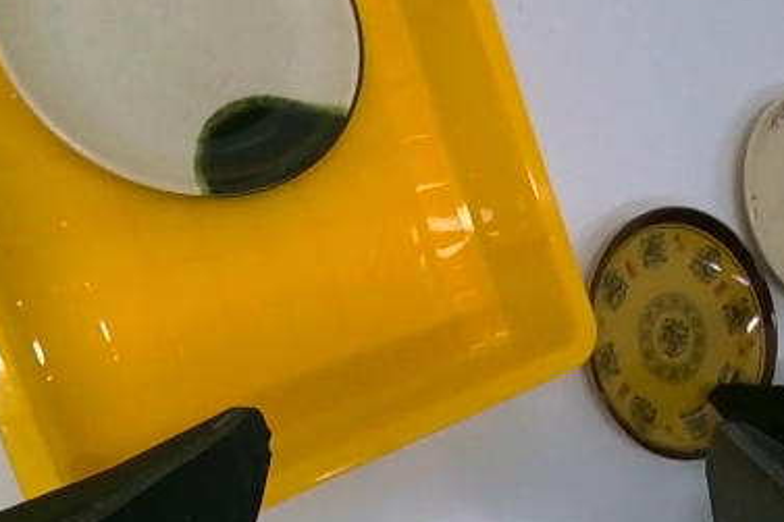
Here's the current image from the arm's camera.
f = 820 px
(1) Could you estimate how far the cream plate at 171,19 is from the fingertips of the gripper? Use m.
Solution: Approx. 0.291 metres.
(2) how far do the fingers have to go forward to get to the yellow bin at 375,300
Use m.
Solution: Approx. 0.188 metres.
(3) To grab the yellow bin, do I steer left or right?
Solution: Left.
